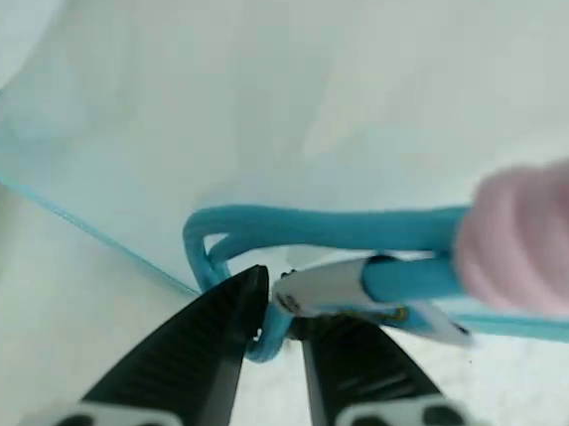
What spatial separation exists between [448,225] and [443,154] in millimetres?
195

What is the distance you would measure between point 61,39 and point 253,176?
0.123 m

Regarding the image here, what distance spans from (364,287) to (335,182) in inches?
6.15

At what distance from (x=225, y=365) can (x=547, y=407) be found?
0.190m

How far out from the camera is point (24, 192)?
0.205 metres

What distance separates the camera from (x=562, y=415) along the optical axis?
21.1 centimetres

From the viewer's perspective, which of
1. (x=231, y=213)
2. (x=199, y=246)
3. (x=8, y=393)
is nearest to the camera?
(x=231, y=213)

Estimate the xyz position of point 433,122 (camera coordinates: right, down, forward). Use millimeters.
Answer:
(87, -53, 261)

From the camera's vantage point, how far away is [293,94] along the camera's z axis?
25.0cm

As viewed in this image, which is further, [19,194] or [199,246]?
[19,194]

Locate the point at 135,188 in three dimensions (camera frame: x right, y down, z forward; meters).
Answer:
(-0.070, -0.012, 0.214)

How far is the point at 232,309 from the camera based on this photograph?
114 mm

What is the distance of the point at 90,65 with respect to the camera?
0.233 m

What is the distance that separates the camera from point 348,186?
235mm

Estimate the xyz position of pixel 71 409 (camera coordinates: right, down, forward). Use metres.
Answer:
(-0.035, 0.033, 0.075)

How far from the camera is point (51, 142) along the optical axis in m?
0.215

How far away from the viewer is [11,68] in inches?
8.87

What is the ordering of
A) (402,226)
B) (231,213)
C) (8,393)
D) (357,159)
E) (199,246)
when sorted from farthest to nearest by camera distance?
(357,159) → (8,393) → (199,246) → (231,213) → (402,226)

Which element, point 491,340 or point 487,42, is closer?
point 491,340

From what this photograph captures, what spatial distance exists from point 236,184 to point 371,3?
0.514 ft

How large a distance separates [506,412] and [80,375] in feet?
0.623

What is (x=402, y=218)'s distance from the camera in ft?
0.262
